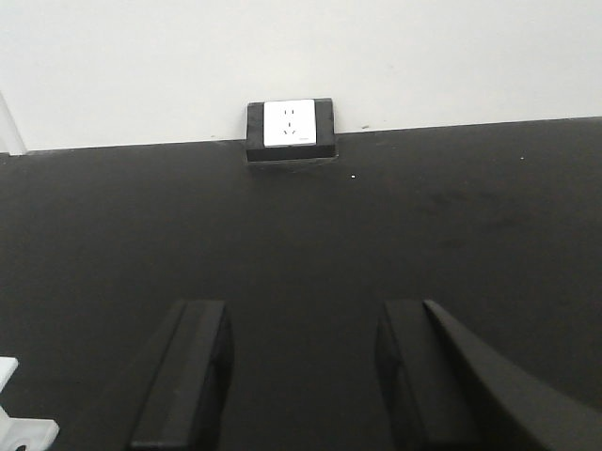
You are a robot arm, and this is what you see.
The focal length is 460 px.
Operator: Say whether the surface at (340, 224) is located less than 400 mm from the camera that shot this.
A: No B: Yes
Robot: A
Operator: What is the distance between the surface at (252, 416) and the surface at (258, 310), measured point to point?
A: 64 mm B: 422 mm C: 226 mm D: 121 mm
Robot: D
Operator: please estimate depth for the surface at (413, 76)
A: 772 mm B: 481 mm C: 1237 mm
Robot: A
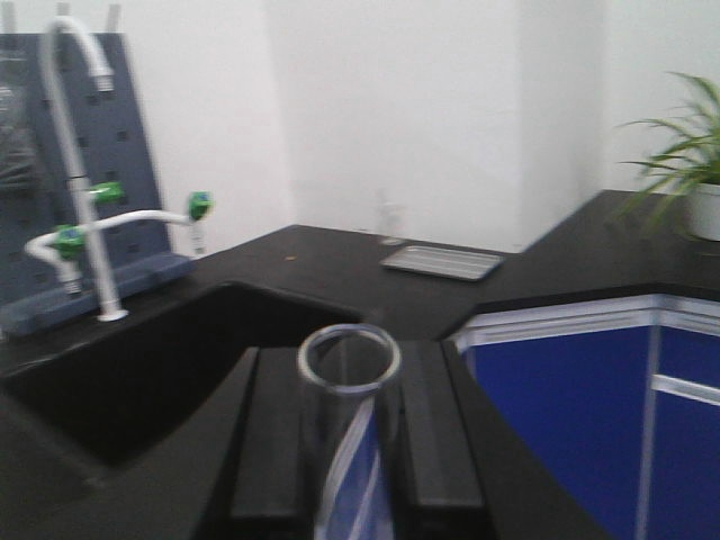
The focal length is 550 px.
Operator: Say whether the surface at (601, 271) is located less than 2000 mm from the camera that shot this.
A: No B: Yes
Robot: B
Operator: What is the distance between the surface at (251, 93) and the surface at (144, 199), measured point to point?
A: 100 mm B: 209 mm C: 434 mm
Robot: C
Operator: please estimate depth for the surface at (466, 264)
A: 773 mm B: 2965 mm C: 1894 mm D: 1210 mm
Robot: D
